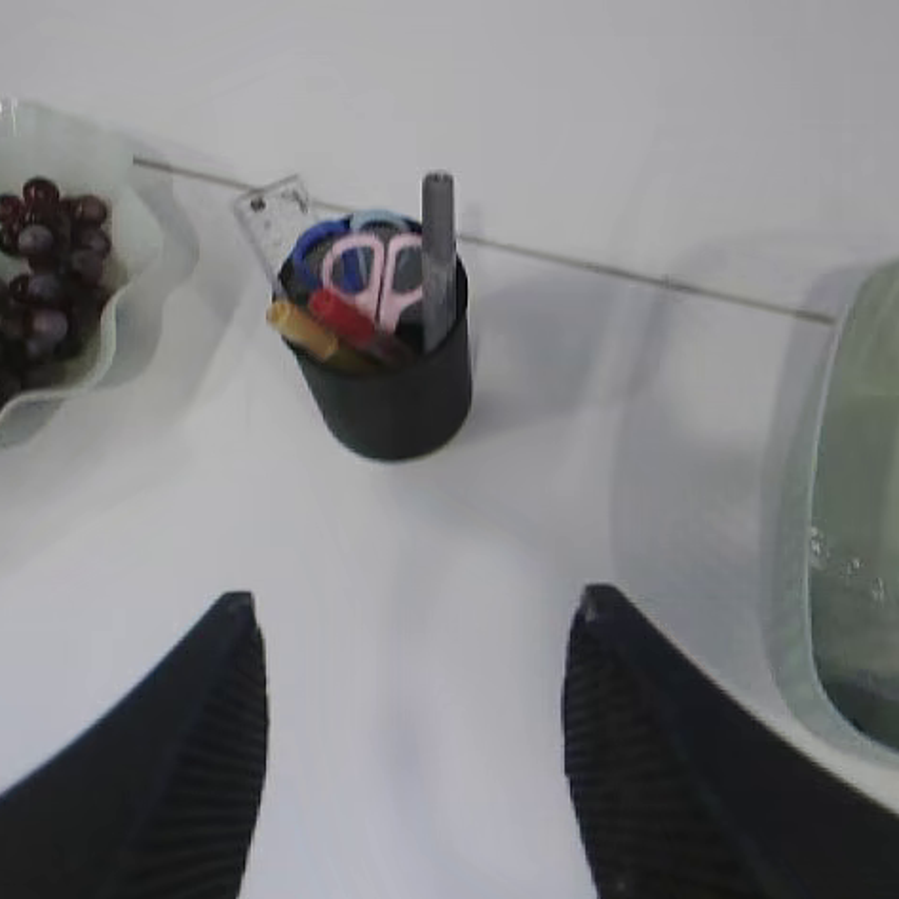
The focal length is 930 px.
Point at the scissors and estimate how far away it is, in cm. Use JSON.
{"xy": [375, 299], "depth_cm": 39.8}
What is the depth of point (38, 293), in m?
0.47
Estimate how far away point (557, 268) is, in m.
0.51
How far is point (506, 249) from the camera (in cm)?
51.4
